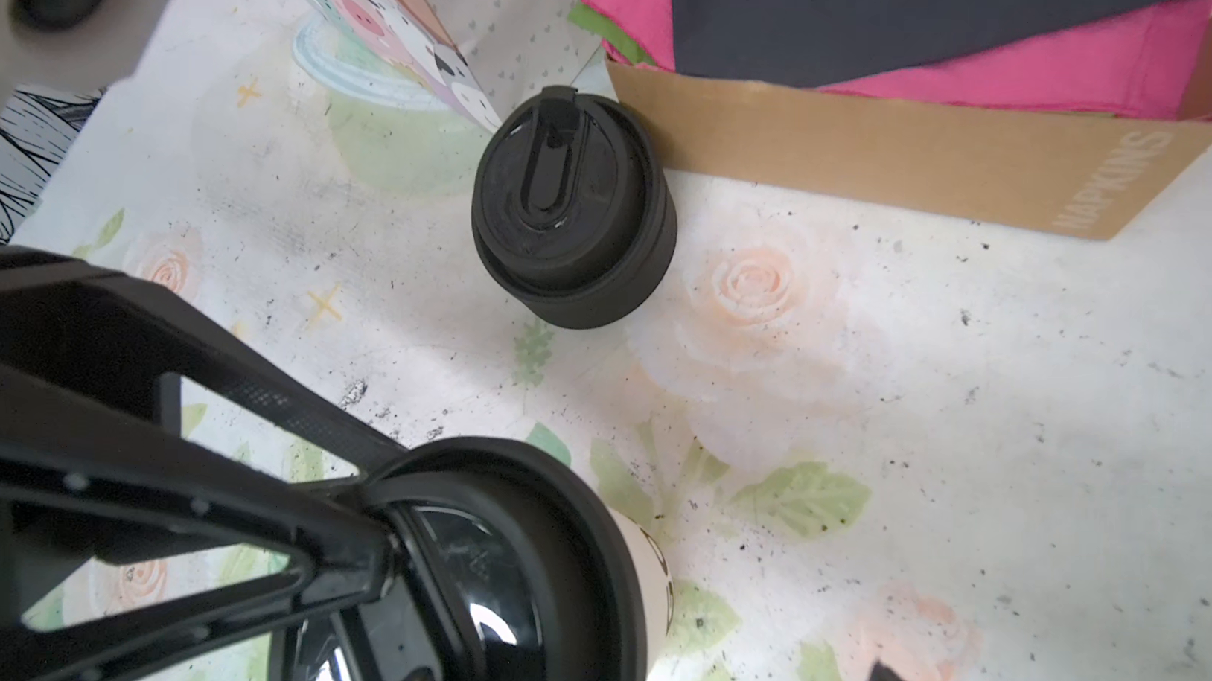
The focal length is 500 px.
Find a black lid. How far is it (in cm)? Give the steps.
Position in the image: (573, 210)
Opposite edges: (506, 289), (644, 132)
Size in the image = sqrt((644 - 506)^2 + (289 - 132)^2) = 209 px
Physical size: about 8.6 cm
Depth = focal length * physical size / size in the image = 500 * 8.6 / 209 = 20.6 cm
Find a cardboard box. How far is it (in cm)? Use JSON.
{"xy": [1064, 173], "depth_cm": 17.1}
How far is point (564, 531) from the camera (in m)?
0.120
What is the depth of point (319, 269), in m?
0.293
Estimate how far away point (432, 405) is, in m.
0.254
